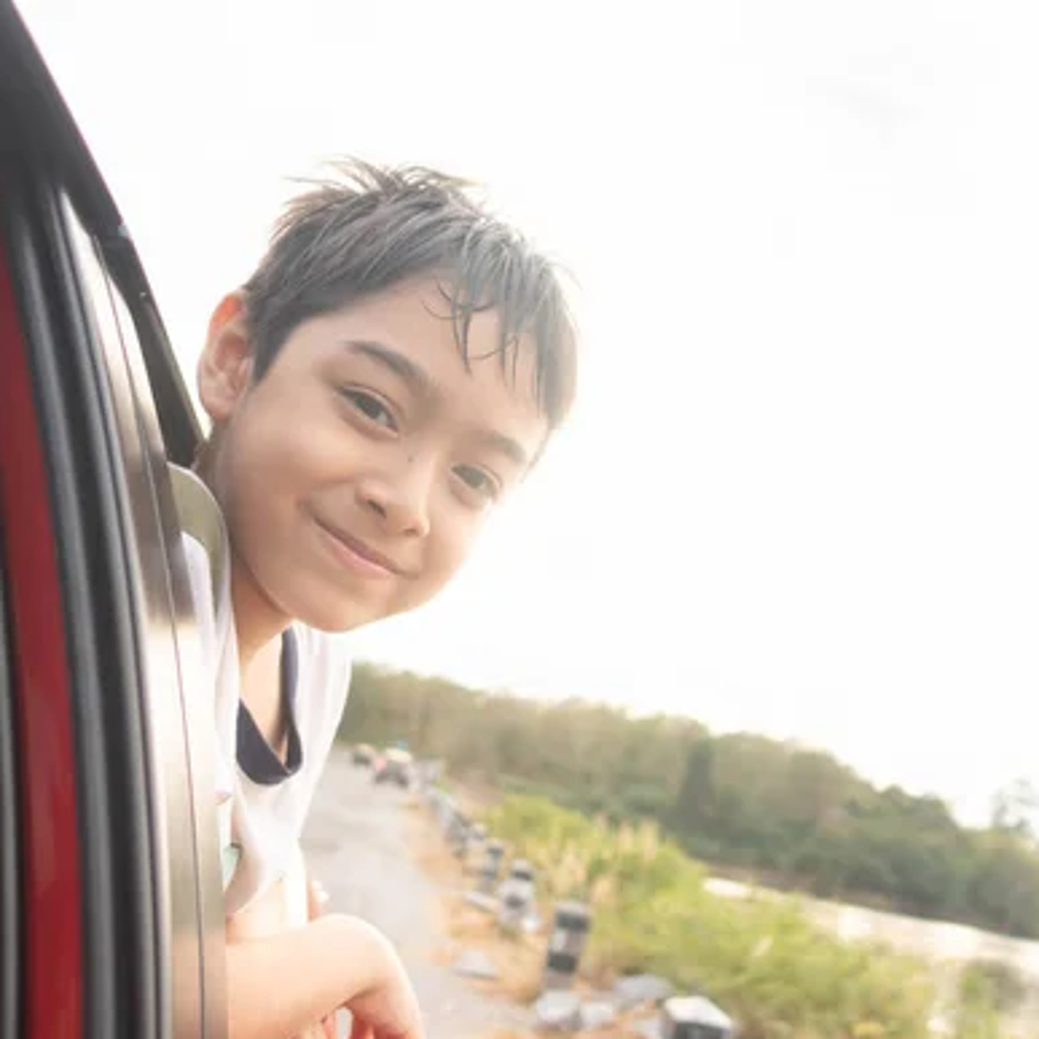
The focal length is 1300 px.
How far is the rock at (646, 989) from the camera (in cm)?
732.4
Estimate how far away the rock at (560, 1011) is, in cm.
668.8
